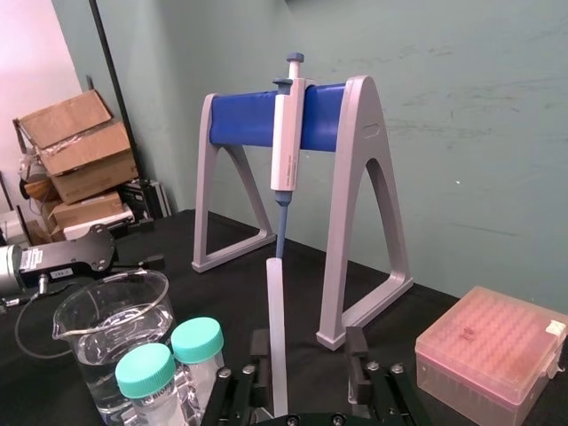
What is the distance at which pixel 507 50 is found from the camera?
53.8 cm

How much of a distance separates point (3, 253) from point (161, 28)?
3.817ft

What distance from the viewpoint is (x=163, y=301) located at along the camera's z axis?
30.0cm

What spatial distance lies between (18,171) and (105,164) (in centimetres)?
83.5

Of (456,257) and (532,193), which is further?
(456,257)

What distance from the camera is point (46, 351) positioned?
0.431 m

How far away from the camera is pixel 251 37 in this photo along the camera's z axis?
93.8 centimetres

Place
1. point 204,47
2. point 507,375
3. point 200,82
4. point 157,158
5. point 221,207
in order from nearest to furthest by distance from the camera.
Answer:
point 507,375 < point 204,47 < point 200,82 < point 221,207 < point 157,158

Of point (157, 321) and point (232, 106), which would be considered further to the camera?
point (232, 106)

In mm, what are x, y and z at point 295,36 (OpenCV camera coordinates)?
(18, -435, 831)

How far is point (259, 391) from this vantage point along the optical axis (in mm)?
140

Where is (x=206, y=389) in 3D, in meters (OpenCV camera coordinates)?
(-0.056, 0.118, 0.240)

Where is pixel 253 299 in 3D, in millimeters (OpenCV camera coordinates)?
(-47, 112, 486)

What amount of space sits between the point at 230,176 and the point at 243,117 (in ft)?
2.670

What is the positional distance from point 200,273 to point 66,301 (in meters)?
0.272

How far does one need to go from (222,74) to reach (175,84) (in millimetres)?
333

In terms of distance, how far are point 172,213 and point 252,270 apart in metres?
1.335

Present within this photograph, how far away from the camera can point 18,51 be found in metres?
2.001

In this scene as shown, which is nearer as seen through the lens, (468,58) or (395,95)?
(468,58)

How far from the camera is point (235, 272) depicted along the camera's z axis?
56.6cm

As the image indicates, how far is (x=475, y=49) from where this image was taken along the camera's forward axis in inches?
22.40

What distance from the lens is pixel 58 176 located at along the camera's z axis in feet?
5.247

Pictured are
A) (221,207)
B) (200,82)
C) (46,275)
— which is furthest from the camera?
(221,207)
